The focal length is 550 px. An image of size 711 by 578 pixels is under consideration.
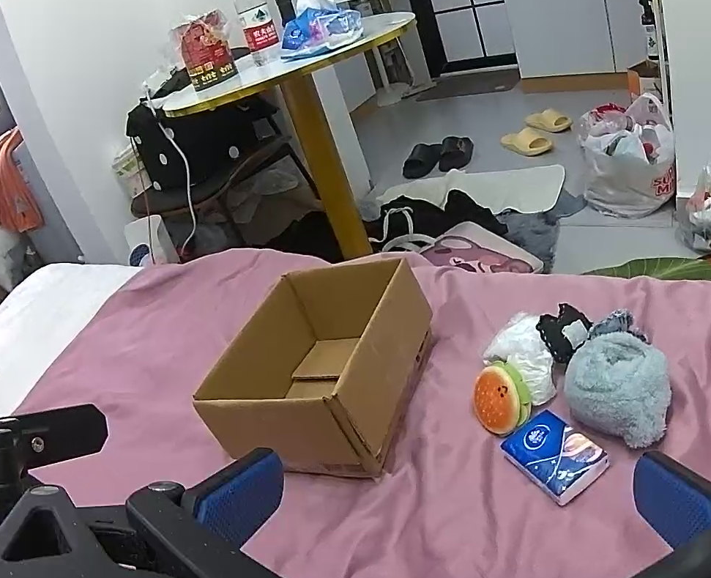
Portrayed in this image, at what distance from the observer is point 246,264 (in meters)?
0.82

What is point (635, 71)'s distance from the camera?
1606mm

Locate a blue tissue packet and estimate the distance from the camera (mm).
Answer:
(555, 458), 368 mm

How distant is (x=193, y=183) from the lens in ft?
4.81

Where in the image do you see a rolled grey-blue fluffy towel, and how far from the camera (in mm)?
[621,392], 348 mm

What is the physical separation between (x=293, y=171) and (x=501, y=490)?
157.8 centimetres

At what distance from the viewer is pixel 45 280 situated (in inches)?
47.25

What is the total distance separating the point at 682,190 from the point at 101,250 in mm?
1769

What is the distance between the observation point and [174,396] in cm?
63.7

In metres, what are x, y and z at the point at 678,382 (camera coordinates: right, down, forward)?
(0.263, 0.075, 0.387)

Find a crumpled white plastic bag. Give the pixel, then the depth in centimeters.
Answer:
(526, 351), 46.5 centimeters

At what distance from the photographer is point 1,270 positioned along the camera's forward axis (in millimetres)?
2160

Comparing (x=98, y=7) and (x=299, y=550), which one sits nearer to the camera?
(x=299, y=550)

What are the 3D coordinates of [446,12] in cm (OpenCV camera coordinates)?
(47.4, -164.8, 292.2)

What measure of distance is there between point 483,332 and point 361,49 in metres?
0.58

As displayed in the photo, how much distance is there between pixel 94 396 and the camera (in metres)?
0.70

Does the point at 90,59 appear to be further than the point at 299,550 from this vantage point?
Yes

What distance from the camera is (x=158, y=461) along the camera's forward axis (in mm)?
552

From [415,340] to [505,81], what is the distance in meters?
2.61

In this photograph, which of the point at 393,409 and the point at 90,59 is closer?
the point at 393,409
